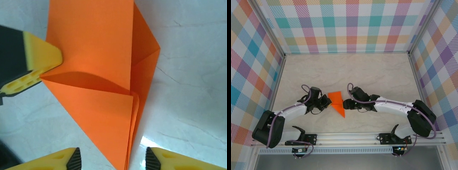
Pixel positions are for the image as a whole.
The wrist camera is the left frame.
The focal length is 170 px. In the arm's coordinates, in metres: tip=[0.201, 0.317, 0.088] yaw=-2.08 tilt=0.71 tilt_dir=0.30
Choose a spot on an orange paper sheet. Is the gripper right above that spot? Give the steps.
Orange paper sheet: pixel (100, 75)
Going straight down, the gripper lands at: (157, 129)
Error right in the image ~ -0.041 m
Error up in the image ~ 0.051 m
Image right, in the arm's axes = (cos(yaw), sin(yaw)) = (cos(-2.08), sin(-2.08)) = (-0.487, -0.873)
Image up, in the arm's axes = (-sin(yaw), cos(yaw)) = (0.873, -0.487)
Move = error right * image right + error up * image up = -0.041 * (-0.487, -0.873) + 0.051 * (0.873, -0.487) = (0.064, 0.011) m
New position = tip + move = (0.201, 0.317) + (0.064, 0.011) = (0.265, 0.328) m
Length of the move = sqrt(0.064**2 + 0.011**2) = 0.065 m
Lined up (within 0.02 m)? 0.065 >= 0.02, so no
